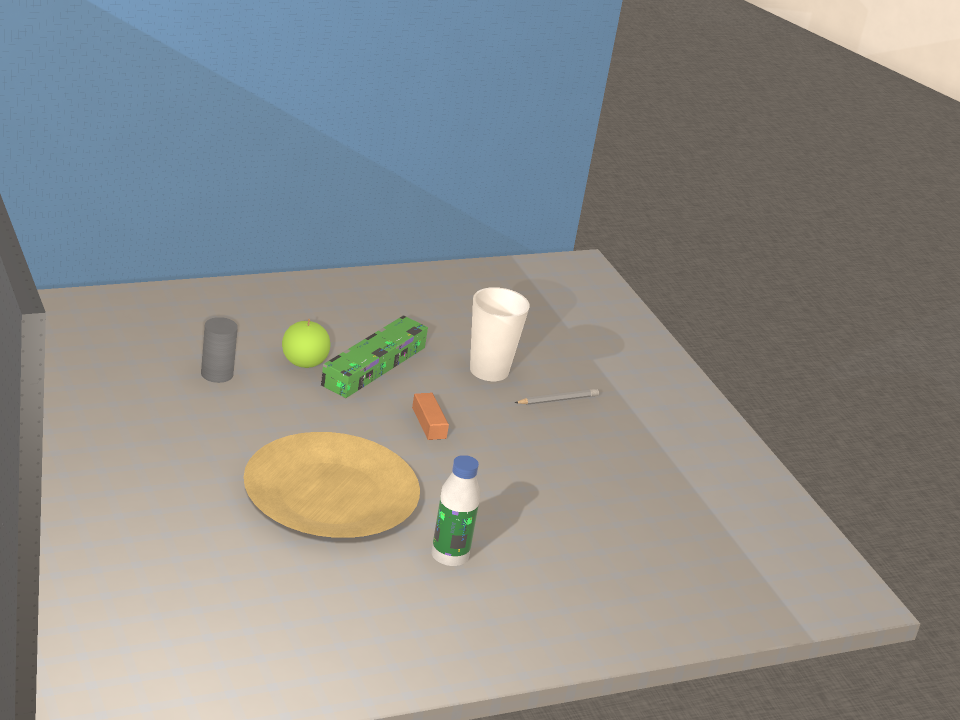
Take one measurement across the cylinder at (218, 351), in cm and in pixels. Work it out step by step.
Physical size ~ 8.8 cm
Edges: (216, 382), (221, 317)
Size in pixels = sqrt((221 - 216)**2 + (382 - 317)**2) = 65 px
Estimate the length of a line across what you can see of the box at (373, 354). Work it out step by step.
Physical size ~ 5.4 cm
Edges: (364, 339), (384, 373)
Size in pixels = sqrt((384 - 364)**2 + (373 - 339)**2) = 39 px
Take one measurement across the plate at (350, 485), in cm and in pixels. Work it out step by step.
Physical size ~ 22.0 cm
Edges: (244, 485), (418, 485)
Size in pixels = 418 - 244 = 174 px
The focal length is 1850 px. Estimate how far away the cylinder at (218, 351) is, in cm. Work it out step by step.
Depth = focal length * physical size / size in pixels = 1850 * 8.8 / 65 = 250.5 cm
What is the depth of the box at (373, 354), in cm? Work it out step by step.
Depth = focal length * physical size / size in pixels = 1850 * 5.4 / 39 = 256.2 cm
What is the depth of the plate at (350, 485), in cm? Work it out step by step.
Depth = focal length * physical size / size in pixels = 1850 * 22.0 / 174 = 233.9 cm
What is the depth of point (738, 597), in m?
2.269
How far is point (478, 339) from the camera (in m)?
2.571
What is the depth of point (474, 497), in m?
2.194
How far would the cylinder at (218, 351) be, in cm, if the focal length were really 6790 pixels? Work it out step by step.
Depth = focal length * physical size / size in pixels = 6790 * 8.8 / 65 = 919.3 cm
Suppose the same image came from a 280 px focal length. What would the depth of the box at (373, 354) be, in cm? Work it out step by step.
Depth = focal length * physical size / size in pixels = 280 * 5.4 / 39 = 38.8 cm
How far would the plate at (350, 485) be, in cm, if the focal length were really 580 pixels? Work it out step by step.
Depth = focal length * physical size / size in pixels = 580 * 22.0 / 174 = 73.3 cm
